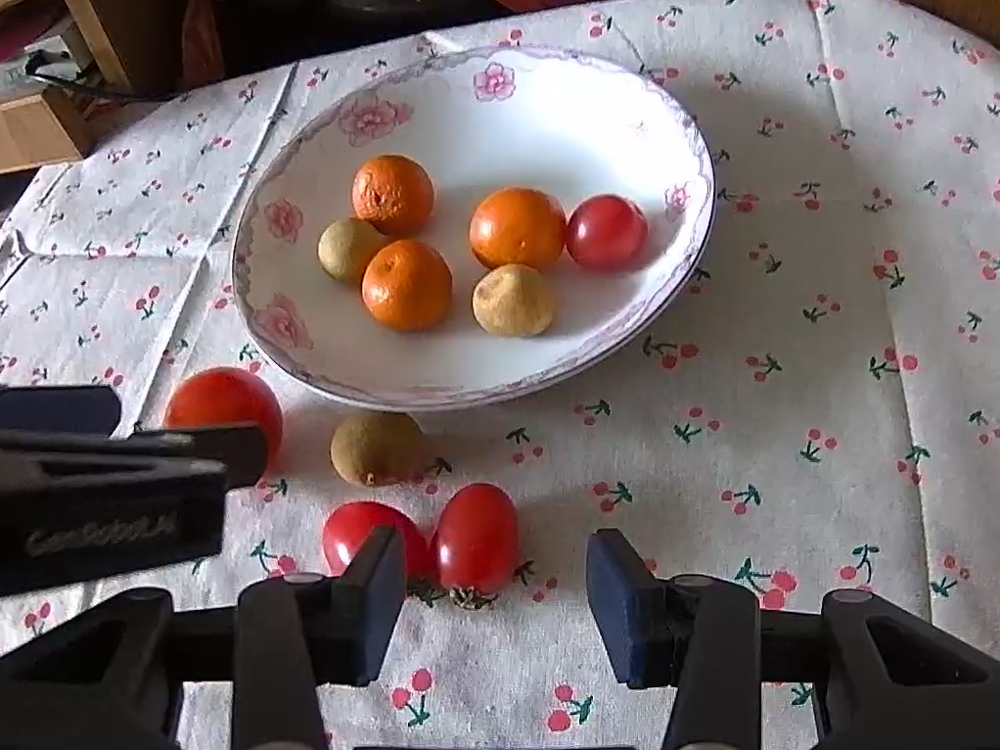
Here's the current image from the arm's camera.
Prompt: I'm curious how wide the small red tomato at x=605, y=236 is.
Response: 2.8 cm, roughly.

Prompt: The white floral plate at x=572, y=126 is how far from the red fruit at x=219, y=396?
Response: I'd say 18.2 cm.

